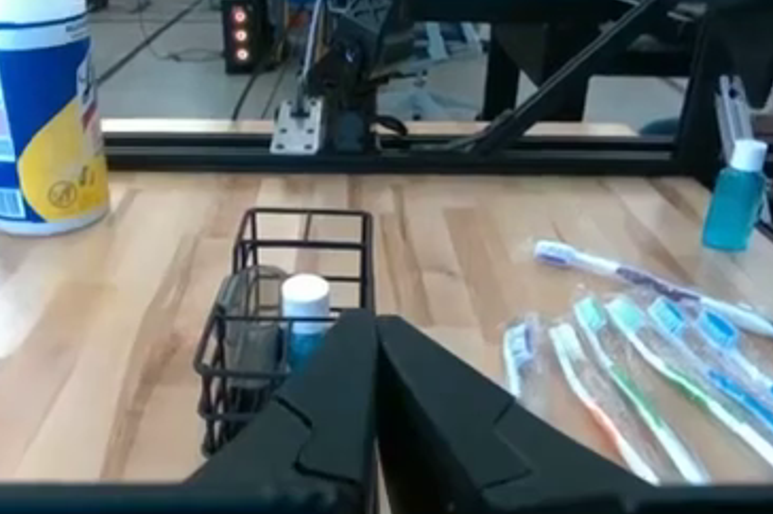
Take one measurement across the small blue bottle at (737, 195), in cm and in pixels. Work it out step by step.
Physical size ≈ 9.2 cm
Edges: (722, 249), (753, 141)
Size in the image = √((753 - 722)² + (249 - 141)²) = 112 px
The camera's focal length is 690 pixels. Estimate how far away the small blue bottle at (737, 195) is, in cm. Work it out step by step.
Distance = focal length · physical size / size in the image = 690 · 9.2 / 112 = 56.7 cm
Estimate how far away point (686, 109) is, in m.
0.697
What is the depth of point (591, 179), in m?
0.714
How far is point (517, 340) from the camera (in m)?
0.449
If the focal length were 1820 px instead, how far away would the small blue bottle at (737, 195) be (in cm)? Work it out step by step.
Distance = focal length · physical size / size in the image = 1820 · 9.2 / 112 = 149.5 cm
